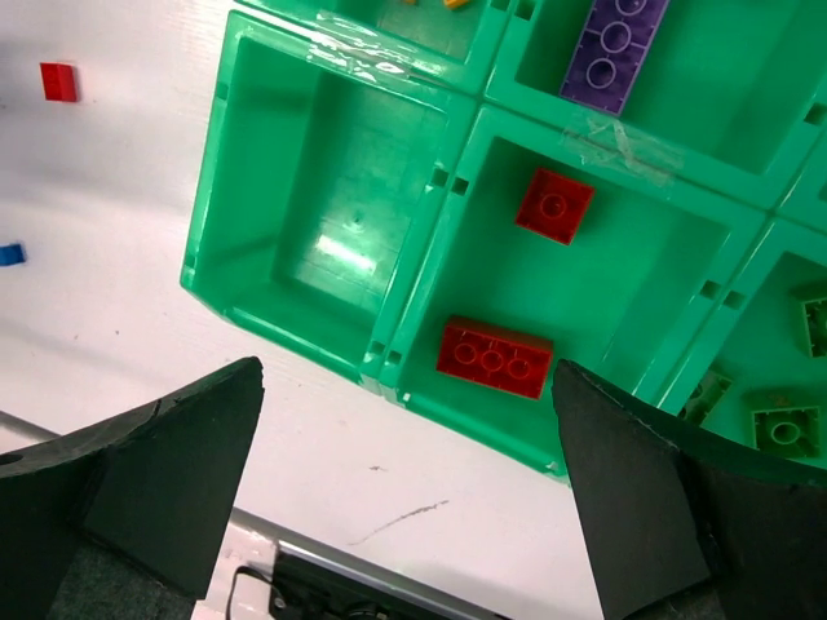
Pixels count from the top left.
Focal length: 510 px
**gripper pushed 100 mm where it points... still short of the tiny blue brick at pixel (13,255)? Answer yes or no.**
Yes

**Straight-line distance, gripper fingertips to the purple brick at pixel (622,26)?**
194 mm

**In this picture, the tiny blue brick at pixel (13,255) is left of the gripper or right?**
Left

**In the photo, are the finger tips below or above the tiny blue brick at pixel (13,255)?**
Below

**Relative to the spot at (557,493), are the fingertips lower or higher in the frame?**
Higher

